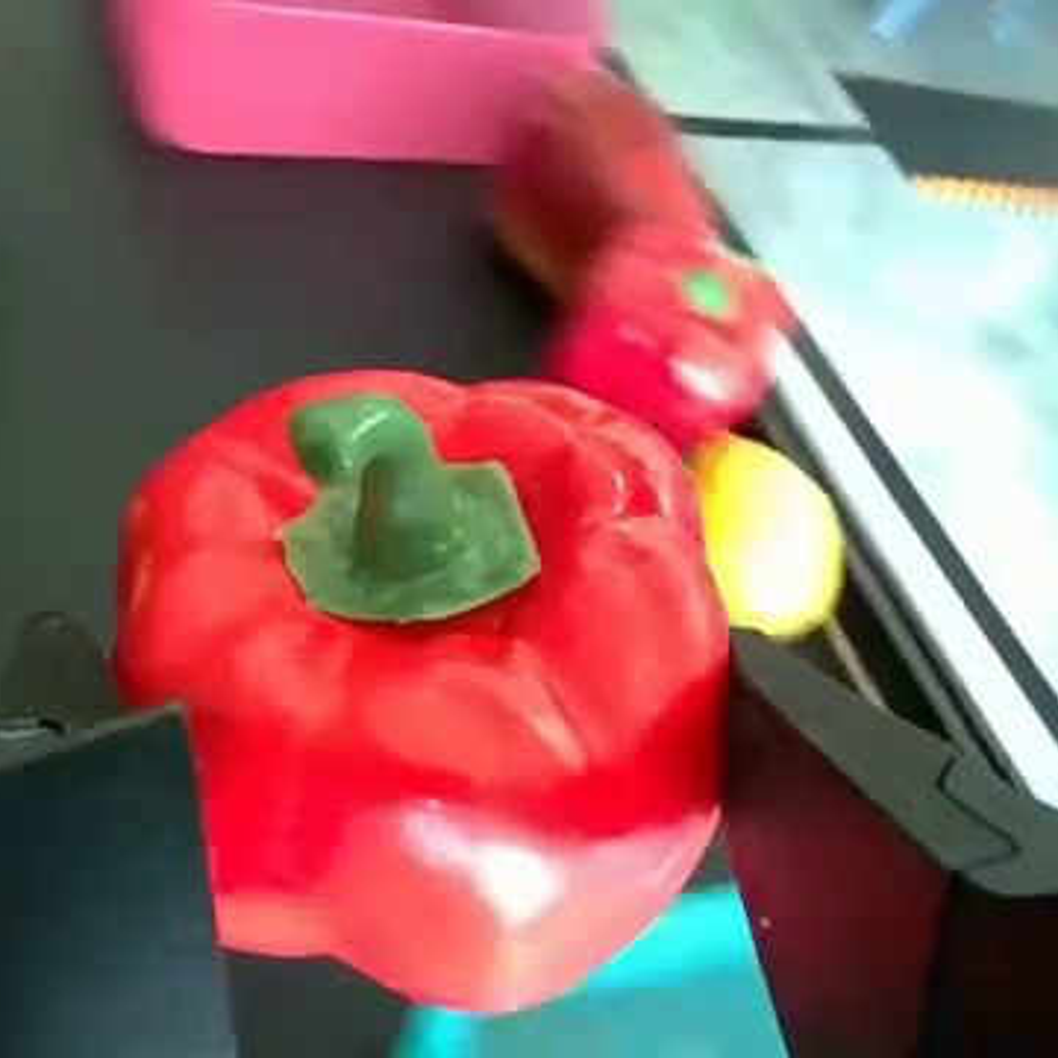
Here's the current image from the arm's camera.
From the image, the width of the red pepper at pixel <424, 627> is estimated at 59 mm.
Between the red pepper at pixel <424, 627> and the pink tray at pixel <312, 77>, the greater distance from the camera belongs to the pink tray.
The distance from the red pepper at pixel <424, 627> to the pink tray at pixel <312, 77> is 317 mm.
